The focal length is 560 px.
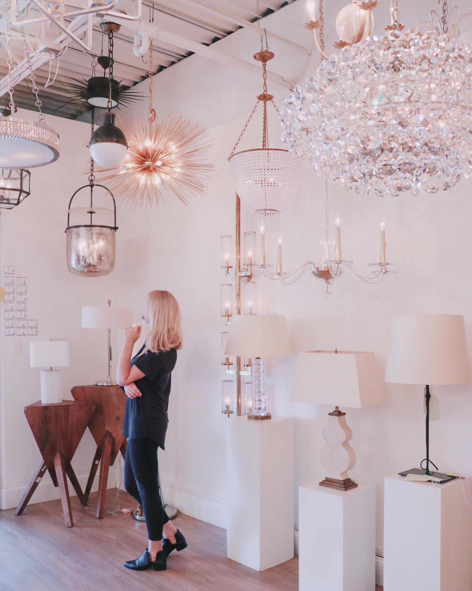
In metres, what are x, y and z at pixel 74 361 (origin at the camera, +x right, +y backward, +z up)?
(-1.37, -4.74, -0.56)

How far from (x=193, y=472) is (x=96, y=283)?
1.86 metres

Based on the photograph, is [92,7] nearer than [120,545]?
Yes

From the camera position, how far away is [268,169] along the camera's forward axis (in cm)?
271

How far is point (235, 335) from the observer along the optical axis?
3.15 meters

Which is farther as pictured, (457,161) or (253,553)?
(253,553)

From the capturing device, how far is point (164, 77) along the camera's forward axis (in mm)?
4535

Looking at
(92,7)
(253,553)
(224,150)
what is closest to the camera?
(92,7)

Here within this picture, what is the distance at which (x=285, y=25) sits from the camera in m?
3.59

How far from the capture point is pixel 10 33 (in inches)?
82.5

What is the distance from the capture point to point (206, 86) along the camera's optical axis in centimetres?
415

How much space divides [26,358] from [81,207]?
1291 millimetres

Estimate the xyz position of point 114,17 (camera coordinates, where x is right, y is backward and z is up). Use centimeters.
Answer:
(-36, -163, 82)

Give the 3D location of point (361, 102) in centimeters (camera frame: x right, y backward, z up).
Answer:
(29, -128, 44)

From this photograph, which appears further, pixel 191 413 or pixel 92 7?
pixel 191 413

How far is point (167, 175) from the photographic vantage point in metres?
3.33

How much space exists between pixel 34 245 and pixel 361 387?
10.1ft

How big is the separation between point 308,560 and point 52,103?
13.6ft

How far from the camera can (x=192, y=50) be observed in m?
3.31

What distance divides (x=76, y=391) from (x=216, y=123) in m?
2.32

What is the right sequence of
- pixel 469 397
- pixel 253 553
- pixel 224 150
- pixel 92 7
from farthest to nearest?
1. pixel 224 150
2. pixel 253 553
3. pixel 469 397
4. pixel 92 7

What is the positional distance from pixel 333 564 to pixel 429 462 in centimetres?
67

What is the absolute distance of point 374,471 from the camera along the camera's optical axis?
3004mm
